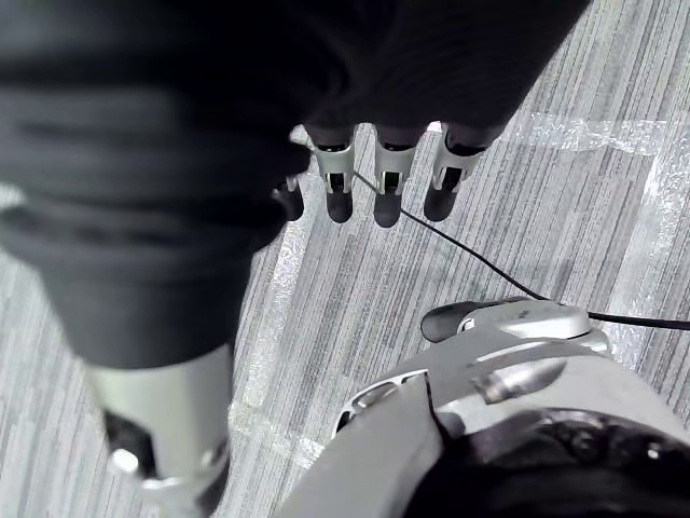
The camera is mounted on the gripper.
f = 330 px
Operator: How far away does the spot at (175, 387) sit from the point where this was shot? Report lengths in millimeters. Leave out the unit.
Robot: 66
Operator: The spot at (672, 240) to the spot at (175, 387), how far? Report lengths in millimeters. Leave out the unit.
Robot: 671
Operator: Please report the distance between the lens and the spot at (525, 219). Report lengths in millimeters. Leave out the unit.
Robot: 540
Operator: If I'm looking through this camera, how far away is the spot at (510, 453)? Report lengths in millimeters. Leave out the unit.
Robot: 114
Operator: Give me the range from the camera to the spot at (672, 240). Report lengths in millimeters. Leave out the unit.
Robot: 474
